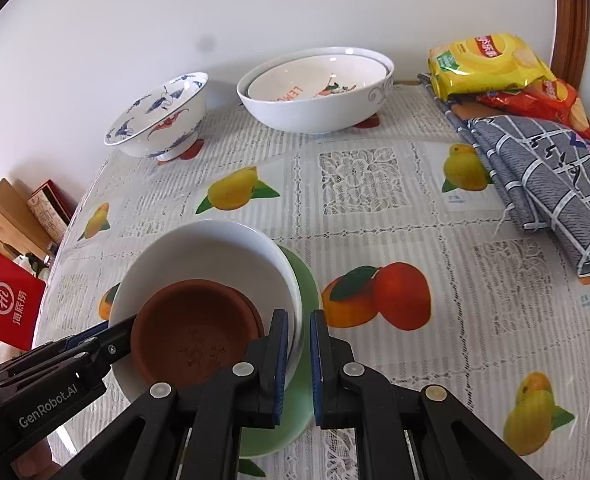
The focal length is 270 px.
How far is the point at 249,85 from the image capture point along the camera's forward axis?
0.31 meters

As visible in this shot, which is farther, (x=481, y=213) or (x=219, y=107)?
(x=219, y=107)

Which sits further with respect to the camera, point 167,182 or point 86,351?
point 167,182

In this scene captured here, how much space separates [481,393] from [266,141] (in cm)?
33.9

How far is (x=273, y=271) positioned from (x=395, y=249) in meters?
0.11

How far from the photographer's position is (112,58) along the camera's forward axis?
1.038 ft

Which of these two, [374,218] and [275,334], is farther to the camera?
[374,218]

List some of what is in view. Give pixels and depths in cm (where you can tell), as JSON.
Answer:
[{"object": "red box", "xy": [6, 301]}, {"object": "green plate", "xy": [308, 284], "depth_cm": 16.0}, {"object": "folded grey checked cloth", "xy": [555, 172]}, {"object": "blue-patterned footed bowl", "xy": [161, 115]}, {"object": "white bowl", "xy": [209, 249], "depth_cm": 16.2}]

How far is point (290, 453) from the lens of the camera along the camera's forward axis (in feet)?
0.44

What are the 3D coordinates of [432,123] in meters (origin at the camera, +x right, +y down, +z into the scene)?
(0.172, -0.148, 0.281)

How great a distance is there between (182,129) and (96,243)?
0.641ft

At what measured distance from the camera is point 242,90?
0.30 metres

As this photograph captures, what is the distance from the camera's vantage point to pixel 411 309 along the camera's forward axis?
17.2 centimetres

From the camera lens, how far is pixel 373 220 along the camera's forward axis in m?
0.22

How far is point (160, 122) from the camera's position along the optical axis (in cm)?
26.9

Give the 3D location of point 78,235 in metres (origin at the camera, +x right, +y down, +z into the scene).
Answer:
(-0.349, -0.012, 0.323)

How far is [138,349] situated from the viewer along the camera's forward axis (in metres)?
0.12

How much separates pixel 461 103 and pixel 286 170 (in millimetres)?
266
